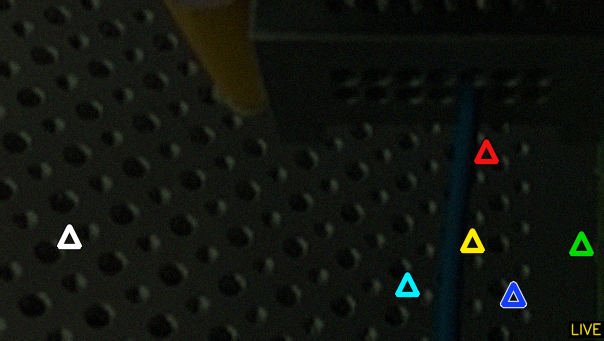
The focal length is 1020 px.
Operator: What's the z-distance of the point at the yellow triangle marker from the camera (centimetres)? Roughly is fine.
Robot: About 40 cm
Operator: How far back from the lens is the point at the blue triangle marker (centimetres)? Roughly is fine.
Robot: About 39 cm
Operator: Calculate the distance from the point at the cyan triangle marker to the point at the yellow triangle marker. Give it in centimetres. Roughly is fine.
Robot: About 4 cm
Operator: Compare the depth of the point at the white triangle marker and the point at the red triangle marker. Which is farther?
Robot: The point at the red triangle marker
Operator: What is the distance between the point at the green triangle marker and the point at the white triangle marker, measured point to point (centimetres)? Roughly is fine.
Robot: About 20 cm
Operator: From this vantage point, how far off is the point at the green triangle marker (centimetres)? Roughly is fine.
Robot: About 41 cm
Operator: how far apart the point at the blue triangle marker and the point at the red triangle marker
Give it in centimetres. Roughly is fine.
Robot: About 7 cm
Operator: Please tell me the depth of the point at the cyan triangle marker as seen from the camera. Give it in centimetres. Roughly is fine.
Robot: About 38 cm
